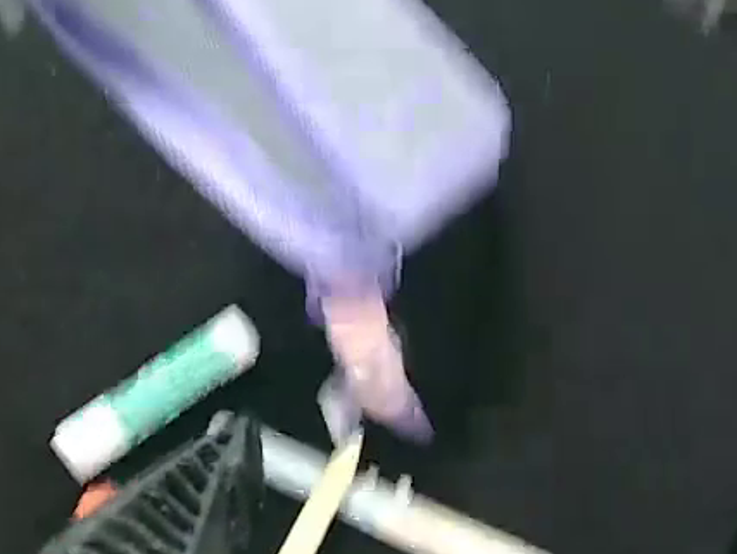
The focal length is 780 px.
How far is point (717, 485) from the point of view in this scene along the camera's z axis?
328mm

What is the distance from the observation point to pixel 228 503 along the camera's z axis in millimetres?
110

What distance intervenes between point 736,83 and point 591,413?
0.635 feet

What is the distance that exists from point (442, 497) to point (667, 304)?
13.6cm

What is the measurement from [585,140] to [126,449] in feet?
0.82

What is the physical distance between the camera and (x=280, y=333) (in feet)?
1.04

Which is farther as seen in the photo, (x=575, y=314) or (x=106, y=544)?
(x=575, y=314)

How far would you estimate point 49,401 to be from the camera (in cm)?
29.0

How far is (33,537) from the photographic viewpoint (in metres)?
0.27

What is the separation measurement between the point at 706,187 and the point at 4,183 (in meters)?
0.32

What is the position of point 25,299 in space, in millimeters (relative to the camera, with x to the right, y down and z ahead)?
(-135, 9, 302)

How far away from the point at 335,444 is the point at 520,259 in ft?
0.38

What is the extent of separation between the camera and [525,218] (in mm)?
358

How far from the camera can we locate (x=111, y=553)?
0.295 ft

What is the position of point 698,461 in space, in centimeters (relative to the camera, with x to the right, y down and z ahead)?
(13.6, 7.7, 33.1)

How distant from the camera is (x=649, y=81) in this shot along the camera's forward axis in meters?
0.40

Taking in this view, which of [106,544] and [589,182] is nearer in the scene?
[106,544]

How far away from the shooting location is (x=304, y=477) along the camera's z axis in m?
0.30

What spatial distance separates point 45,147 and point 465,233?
7.22 inches

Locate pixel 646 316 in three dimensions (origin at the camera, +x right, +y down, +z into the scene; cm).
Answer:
(12.1, 1.8, 35.1)

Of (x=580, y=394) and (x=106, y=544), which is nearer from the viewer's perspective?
(x=106, y=544)
